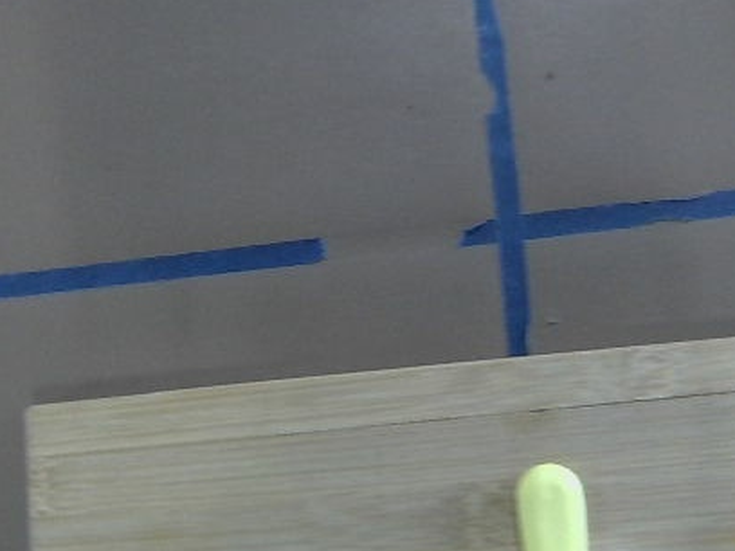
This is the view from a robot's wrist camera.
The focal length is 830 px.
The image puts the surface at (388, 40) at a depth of 0.333 m.
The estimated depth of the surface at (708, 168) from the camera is 0.314 m.
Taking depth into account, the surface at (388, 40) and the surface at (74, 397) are 0.191 m apart.
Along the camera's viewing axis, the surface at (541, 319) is 0.317 m out.
